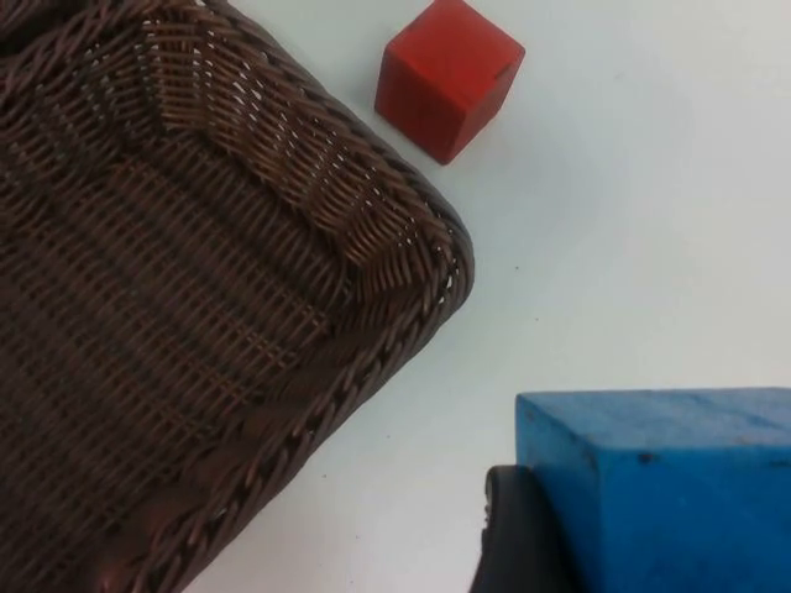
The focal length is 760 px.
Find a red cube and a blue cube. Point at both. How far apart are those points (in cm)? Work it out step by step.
Red cube: pixel (451, 64), depth ≈ 35.3 cm
Blue cube: pixel (665, 482), depth ≈ 8.2 cm
Difference across the image ≈ 13.2 cm
Depth difference = 35.3 - 8.2 = 27.1 cm
Straight-line distance = √(difference across the image² + depth difference²) = √(13.2² + 27.1²) = 30.1 cm
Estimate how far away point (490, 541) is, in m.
0.089
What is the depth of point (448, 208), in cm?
31.0
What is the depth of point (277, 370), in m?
0.324
